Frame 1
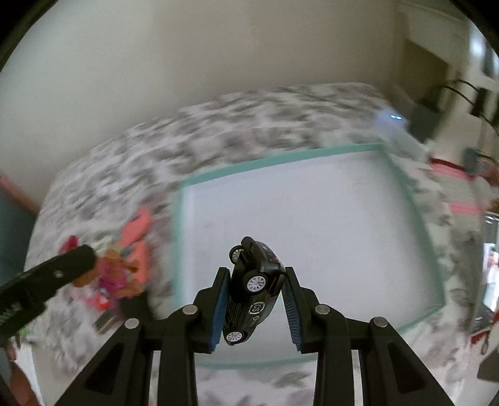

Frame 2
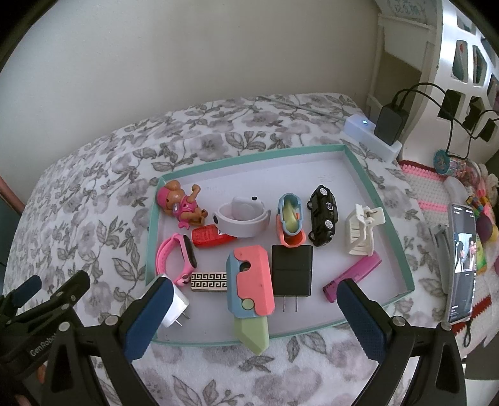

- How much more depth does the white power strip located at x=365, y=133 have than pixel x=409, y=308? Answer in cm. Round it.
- 15 cm
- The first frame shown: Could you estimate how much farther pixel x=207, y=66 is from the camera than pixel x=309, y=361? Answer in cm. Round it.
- 26 cm
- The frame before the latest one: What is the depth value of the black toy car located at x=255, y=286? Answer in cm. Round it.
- 9 cm
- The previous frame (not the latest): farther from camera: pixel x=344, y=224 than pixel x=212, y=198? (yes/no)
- no
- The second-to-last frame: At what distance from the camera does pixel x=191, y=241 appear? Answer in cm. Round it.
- 24 cm
